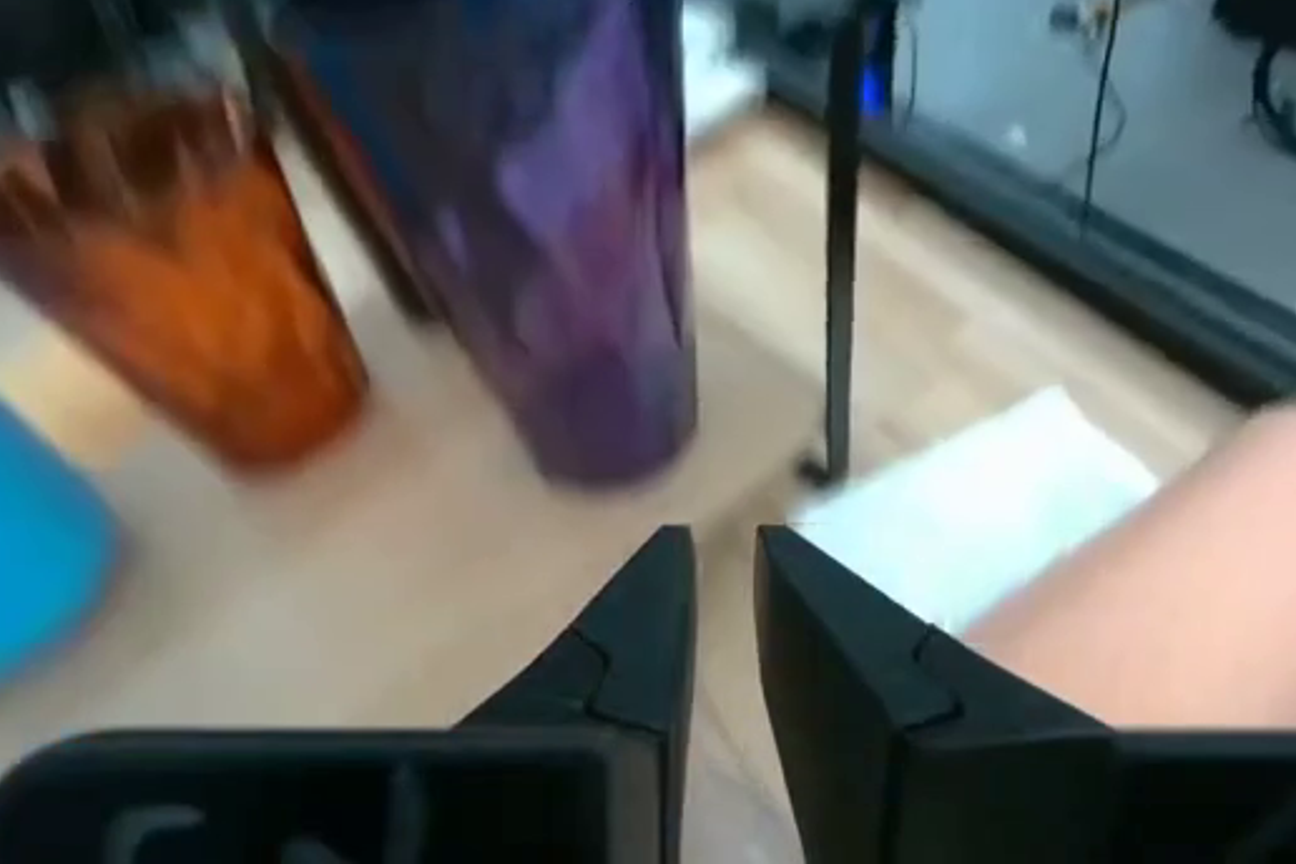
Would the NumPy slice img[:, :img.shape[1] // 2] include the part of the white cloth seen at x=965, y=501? No
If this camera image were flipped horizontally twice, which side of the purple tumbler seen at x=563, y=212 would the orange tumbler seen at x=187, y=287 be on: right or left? Left
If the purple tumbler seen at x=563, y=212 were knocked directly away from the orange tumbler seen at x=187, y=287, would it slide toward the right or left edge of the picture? Right
